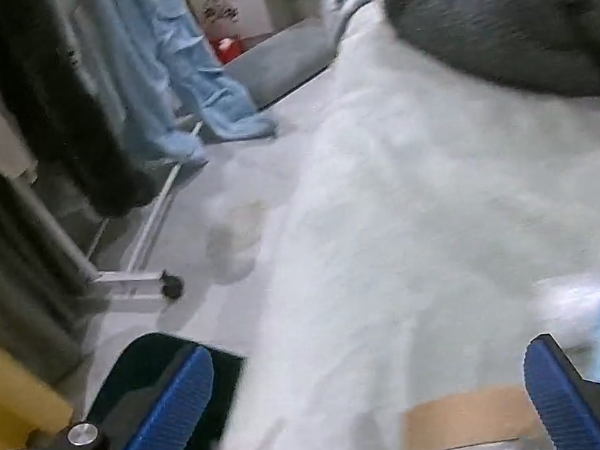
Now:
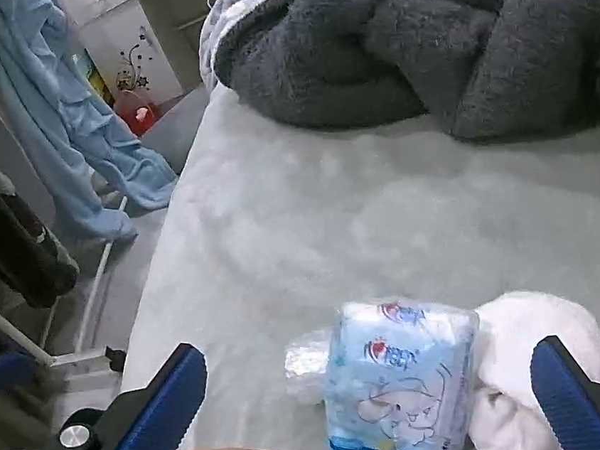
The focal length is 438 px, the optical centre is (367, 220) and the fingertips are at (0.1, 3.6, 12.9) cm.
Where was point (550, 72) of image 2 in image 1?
out of view
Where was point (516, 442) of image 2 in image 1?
out of view
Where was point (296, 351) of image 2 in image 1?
[562, 291]
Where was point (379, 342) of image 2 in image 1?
out of view
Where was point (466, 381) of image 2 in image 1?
out of view
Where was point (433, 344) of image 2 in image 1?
out of view
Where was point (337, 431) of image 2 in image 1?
out of view
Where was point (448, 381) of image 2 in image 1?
out of view
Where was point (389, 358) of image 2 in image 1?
out of view
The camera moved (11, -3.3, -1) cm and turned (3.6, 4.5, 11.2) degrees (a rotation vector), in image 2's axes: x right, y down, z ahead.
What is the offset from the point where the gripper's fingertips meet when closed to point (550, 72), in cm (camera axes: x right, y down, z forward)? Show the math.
Same point in image 1: out of view, so can't triangulate
Estimated depth ≈ 25.6 cm
Right of the camera ≈ 11.9 cm
Down from the camera ≈ -9.7 cm
From the fingertips = (right, down, depth) - fingertips = (11.9, -9.7, 25.6) - (0.1, 3.6, 12.9) = (11.8, -13.3, 12.7) cm
Would closing now pinch that exact spot? no
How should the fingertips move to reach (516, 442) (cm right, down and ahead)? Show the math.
Same point in image 1: out of view, so can't triangulate
Estimated depth ≈ 14.5 cm
Right of the camera ≈ 5.7 cm
Down from the camera ≈ 8.5 cm
From the fingertips = (right, down, depth) - fingertips = (5.7, 8.5, 14.5) - (0.1, 3.6, 12.9) = (5.6, 4.9, 1.6) cm
Would closing now pinch that exact spot? no
